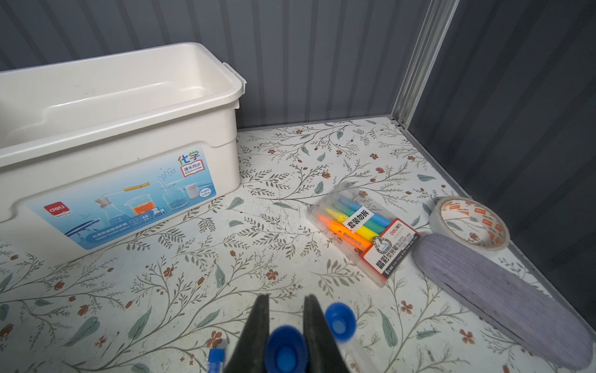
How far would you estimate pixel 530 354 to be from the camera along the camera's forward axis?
9.62 inches

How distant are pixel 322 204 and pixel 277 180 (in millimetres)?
103

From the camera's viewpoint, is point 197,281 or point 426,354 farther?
point 197,281

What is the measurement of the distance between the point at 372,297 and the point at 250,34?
0.471 m

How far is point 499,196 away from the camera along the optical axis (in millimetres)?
401

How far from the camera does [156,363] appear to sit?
0.730ft

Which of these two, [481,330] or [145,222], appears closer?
[481,330]

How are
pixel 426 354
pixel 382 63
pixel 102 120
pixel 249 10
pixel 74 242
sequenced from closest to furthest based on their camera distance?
pixel 426 354 < pixel 74 242 < pixel 102 120 < pixel 249 10 < pixel 382 63

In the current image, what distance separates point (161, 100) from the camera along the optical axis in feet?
1.291

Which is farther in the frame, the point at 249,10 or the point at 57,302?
the point at 249,10

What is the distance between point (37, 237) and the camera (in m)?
0.236

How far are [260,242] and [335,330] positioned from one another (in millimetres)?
230

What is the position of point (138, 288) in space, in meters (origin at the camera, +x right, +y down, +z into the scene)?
(-0.204, 0.122, 0.269)

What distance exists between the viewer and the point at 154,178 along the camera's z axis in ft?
0.890

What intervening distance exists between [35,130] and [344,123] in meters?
0.573

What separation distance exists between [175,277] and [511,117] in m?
0.555

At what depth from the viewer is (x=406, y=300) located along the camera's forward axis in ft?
0.901

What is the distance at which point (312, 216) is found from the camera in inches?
13.31

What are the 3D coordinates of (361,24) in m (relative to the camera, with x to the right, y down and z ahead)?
(0.129, -0.314, 0.454)

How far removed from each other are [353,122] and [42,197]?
0.546 meters

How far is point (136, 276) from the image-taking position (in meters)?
0.279

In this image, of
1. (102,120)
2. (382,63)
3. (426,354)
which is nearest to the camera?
(426,354)

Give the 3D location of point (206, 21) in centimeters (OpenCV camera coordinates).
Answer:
(-17.1, -28.6, 39.2)
